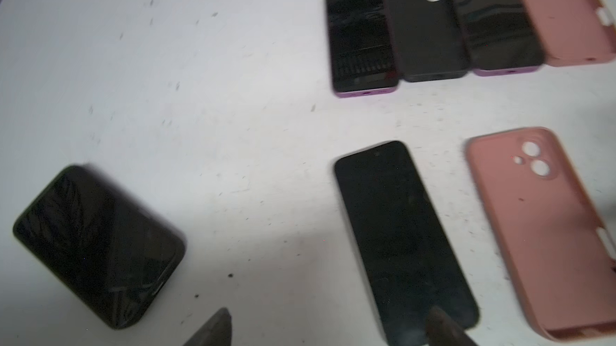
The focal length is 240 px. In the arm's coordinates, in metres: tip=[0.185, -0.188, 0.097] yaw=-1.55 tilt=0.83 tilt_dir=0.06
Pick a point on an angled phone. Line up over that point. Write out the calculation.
Angled phone: at (97, 245)
Going straight down, the gripper lands at: (329, 302)
Gap right in the picture: about -0.196 m
Gap up in the picture: about 0.042 m
Picture right, in the arm's axes = (cos(yaw), sin(yaw)) = (cos(-1.55), sin(-1.55)) = (0.021, -1.000)
Picture up, in the arm's axes = (-sin(yaw), cos(yaw)) = (1.000, 0.021)
Move = gap right * picture right + gap up * picture up = -0.196 * (0.021, -1.000) + 0.042 * (1.000, 0.021) = (0.038, 0.197) m
Goal = tip + move = (0.185, -0.188) + (0.038, 0.197) = (0.223, 0.009) m
Distance to move = sqrt(0.038^2 + 0.197^2) = 0.201 m
Already lined up (within 0.02 m)? 0.201 >= 0.02, so no
